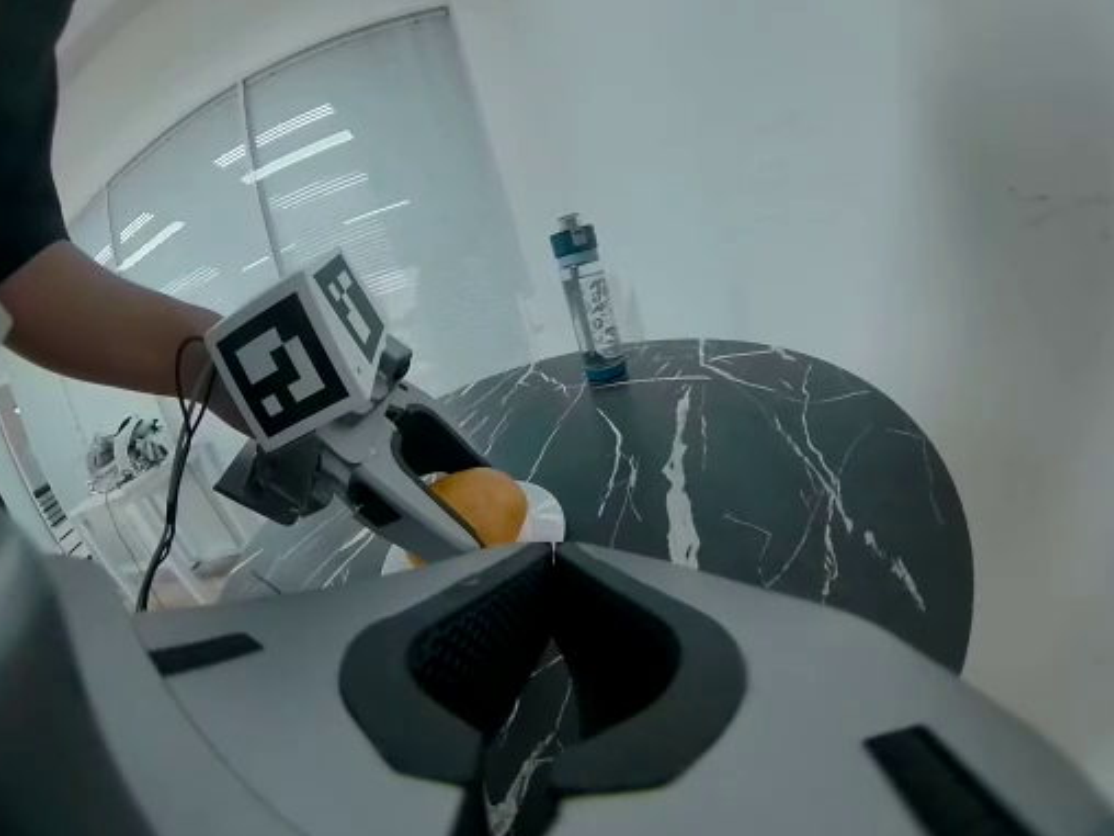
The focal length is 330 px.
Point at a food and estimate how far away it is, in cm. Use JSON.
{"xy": [490, 503], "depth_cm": 20.7}
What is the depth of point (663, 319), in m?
0.878
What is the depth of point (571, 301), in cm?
50.7
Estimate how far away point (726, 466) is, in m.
0.256
